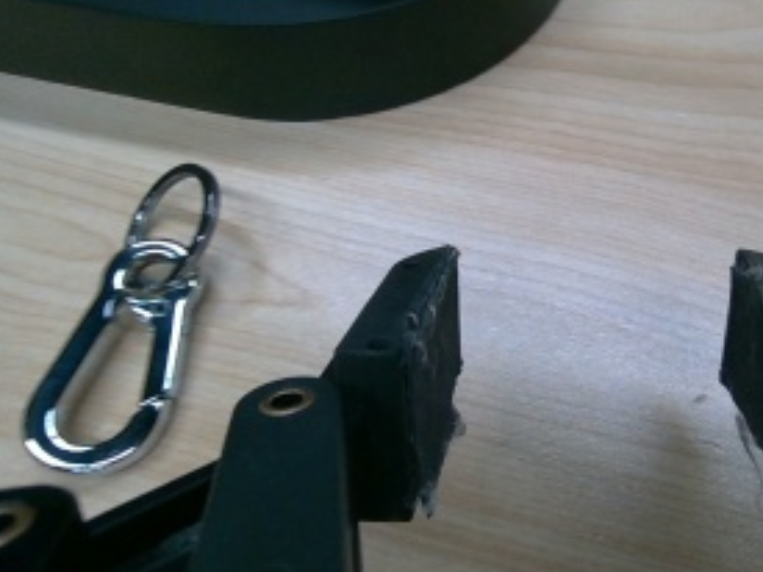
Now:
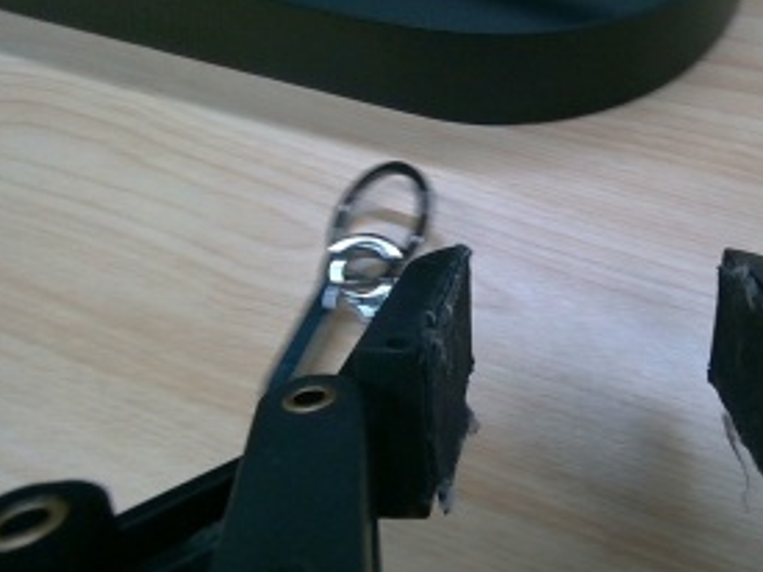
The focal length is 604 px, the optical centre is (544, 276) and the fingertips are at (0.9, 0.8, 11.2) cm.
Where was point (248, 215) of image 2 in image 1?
[38, 228]
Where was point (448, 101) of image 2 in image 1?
[263, 98]
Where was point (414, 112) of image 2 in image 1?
[225, 112]
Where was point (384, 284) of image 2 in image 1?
[173, 289]
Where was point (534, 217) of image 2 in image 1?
[342, 211]
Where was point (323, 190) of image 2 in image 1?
[125, 198]
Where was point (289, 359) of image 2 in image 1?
[58, 374]
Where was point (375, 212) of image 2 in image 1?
[167, 215]
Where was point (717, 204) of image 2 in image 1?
[530, 184]
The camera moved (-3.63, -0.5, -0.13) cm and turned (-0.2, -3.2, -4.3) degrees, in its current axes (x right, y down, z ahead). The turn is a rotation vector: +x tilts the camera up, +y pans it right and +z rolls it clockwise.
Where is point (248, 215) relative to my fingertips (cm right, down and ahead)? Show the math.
Same point in image 1: (38, 228)
Lens distortion: small
Without the rotation = (38, 228) rotated by (0.2, 3.2, 4.3) degrees = (97, 193)
Parallax in x = 97 - 248 = -151 px
Pixels from centre = 97 - 544 = -447 px
Depth = (focal length * move right - pixels from centre * move ahead) / parallax = (604 * (-3.63) - (-447) * (-0.13)) / (-151) = (-2192.52 - 58.11) / (-151) = -2250.63 / (-151) = 14.9 cm
Right of the camera = (x - centre x) * depth / focal length = (248 - 544) * 14.9 / 604 = -7.3 cm
Down from the camera = (y - centre y) * depth / focal length = (215 - 276) * 14.9 / 604 = -1.5 cm
Offset = (right, down, depth) - fingertips = (-7.3, -1.5, 14.9) - (0.9, 0.8, 11.2) = (-8.2, -2.3, 3.7) cm
Would closing now pinch that exact spot? no
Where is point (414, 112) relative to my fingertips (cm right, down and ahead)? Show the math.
Same point in image 1: (225, 112)
Lens distortion: small
Without the rotation = (225, 112) rotated by (0.2, 3.2, 4.3) degrees = (279, 93)
Parallax in x = 279 - 414 = -135 px
Pixels from centre = 279 - 544 = -265 px
Depth = (focal length * move right - pixels from centre * move ahead) / parallax = (604 * (-3.63) - (-265) * (-0.13)) / (-135) = (-2192.52 - 34.45) / (-135) = -2226.97 / (-135) = 16.5 cm
Right of the camera = (x - centre x) * depth / focal length = (414 - 544) * 16.5 / 604 = -3.6 cm
Down from the camera = (y - centre y) * depth / focal length = (112 - 276) * 16.5 / 604 = -4.5 cm
Offset = (right, down, depth) - fingertips = (-3.6, -4.5, 16.5) - (0.9, 0.8, 11.2) = (-4.5, -5.3, 5.3) cm
Would closing now pinch that exact spot? no
